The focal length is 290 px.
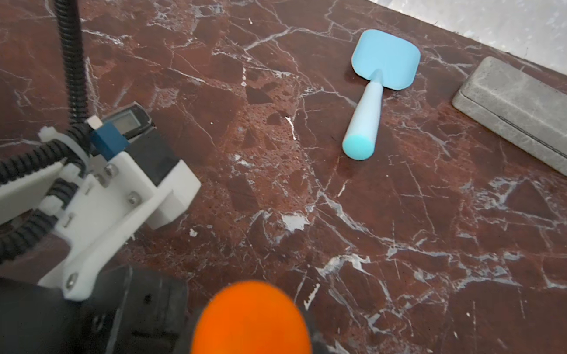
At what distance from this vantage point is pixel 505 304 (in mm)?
243

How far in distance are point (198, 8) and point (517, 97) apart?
1.195 feet

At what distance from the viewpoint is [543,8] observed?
42.3 centimetres

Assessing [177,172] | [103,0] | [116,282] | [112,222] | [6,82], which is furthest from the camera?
[103,0]

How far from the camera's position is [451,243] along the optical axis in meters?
0.259

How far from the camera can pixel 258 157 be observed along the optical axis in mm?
259

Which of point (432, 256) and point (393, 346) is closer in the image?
point (393, 346)

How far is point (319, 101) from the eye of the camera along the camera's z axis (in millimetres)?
312

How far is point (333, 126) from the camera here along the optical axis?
29.7 centimetres

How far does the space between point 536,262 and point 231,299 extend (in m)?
0.291

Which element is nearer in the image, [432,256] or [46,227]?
[46,227]

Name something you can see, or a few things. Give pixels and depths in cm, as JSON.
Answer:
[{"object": "orange screwdriver handle", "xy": [246, 336], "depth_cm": 6.5}]

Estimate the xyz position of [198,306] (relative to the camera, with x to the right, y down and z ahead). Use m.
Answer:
(-0.056, 0.077, 0.191)

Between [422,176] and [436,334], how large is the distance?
0.403 ft

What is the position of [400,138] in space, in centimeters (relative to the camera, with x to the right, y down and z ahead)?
(11.2, -3.7, 30.8)

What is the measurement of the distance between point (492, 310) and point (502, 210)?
91 millimetres

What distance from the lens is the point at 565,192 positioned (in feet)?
1.037

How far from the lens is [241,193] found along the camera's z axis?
23.8 cm
